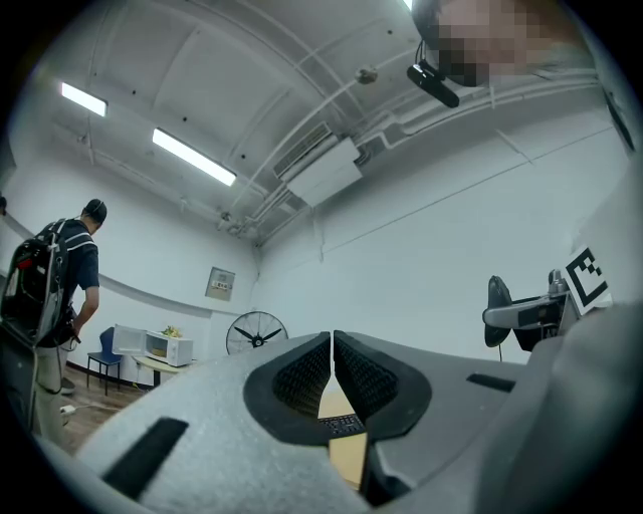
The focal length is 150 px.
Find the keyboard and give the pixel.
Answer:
(342, 425)

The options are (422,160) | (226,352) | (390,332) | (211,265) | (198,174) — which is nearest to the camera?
(390,332)

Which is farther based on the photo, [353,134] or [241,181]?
[241,181]

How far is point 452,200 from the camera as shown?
1.081m

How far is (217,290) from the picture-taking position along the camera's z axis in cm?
227.5

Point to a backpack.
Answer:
[55,295]

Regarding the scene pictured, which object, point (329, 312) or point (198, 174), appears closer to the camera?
point (329, 312)

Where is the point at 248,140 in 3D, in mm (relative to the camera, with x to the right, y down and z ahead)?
(-1028, -1594, 1631)

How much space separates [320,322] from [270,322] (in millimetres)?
695

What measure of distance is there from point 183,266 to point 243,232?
50.20 inches

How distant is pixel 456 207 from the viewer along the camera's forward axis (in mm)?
1043

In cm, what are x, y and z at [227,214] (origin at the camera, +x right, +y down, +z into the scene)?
(-154.4, -68.3, 213.5)

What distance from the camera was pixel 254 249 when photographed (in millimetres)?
3120

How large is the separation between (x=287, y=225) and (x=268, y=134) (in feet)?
4.943

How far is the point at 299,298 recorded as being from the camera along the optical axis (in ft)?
6.261

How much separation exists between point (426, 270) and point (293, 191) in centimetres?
173.0

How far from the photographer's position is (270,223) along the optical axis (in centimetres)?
285.5

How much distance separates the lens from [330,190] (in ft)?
6.080

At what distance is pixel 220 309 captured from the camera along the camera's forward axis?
2199 mm
